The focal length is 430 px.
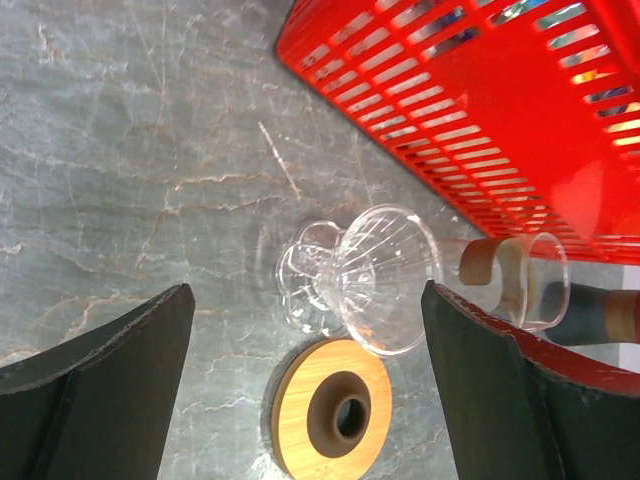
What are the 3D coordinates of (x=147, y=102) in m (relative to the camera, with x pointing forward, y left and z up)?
(0.287, 0.116, 0.092)

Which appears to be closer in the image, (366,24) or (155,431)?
(155,431)

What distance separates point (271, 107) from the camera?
348mm

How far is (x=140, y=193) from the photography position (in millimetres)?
280

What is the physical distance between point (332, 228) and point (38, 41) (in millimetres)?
240

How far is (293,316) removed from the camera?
0.346 m

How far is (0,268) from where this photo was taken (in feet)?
0.761

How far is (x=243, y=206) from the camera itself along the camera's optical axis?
326 millimetres

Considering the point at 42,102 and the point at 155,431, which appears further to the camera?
the point at 42,102

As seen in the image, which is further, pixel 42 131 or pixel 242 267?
pixel 242 267

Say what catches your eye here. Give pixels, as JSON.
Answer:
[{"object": "clear dripper", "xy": [372, 278]}]

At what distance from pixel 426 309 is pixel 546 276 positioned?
0.243 metres

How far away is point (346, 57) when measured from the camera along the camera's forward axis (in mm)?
309

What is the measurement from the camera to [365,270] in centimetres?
36.1

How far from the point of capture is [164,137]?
0.961 ft

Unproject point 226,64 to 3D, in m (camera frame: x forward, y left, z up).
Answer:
(0.326, 0.071, 0.133)

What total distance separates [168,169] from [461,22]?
8.03 inches

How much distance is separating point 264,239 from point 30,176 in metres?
0.158
